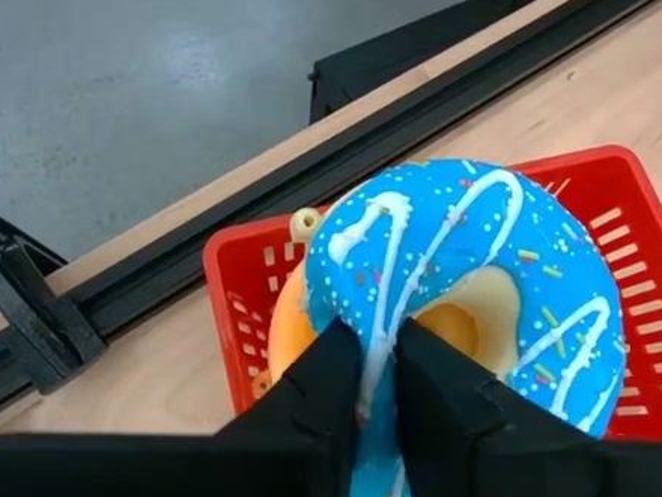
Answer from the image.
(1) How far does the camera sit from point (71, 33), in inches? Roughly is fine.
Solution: That's 46in.
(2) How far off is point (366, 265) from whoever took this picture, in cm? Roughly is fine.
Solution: The camera is 10cm from point (366, 265).
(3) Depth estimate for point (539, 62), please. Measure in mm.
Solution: The camera is 253mm from point (539, 62).
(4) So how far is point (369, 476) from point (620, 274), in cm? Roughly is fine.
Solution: The distance is about 14cm.
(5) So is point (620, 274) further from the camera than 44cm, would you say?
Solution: No
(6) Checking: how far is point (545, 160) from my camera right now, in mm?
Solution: Somewhere near 174mm.
